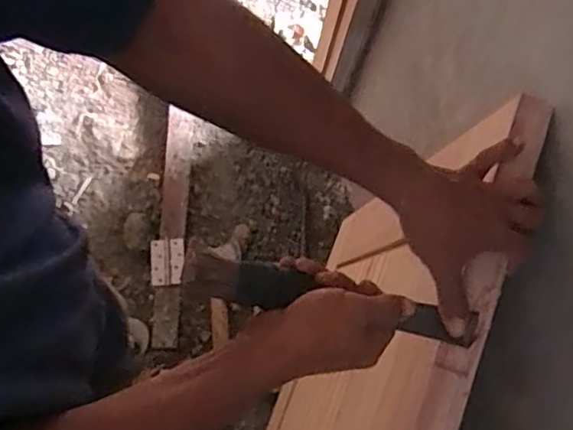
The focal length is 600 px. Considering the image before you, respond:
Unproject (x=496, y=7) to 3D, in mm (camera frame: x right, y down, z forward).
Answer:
(230, -228, 653)

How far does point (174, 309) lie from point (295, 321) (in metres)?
0.95

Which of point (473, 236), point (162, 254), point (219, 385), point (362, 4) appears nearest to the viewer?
point (219, 385)

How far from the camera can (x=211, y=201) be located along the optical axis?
4.772ft

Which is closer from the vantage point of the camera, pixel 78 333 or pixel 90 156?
pixel 78 333

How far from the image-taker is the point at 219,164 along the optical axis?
147.3cm

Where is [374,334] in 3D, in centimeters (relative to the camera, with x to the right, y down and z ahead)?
(6.8, 9.3, 46.4)

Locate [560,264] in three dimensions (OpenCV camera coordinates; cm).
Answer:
(26.1, 4.7, 56.4)

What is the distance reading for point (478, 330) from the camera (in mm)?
514

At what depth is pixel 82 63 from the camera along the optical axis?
153.1 cm

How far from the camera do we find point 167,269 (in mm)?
1378

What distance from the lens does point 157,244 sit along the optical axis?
4.561ft

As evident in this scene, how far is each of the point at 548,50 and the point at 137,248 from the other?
106.3cm

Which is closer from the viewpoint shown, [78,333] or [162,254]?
[78,333]

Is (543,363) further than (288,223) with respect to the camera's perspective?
No

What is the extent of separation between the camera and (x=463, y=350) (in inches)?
20.19

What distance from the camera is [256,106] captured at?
41.8cm

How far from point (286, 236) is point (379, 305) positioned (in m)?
0.98

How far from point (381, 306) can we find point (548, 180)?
222mm

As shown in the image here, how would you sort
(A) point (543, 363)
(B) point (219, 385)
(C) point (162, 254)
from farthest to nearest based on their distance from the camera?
(C) point (162, 254) → (A) point (543, 363) → (B) point (219, 385)

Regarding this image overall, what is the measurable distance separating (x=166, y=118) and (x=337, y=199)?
0.46 m

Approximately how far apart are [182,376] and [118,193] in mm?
1082

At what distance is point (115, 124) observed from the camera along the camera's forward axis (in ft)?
4.82
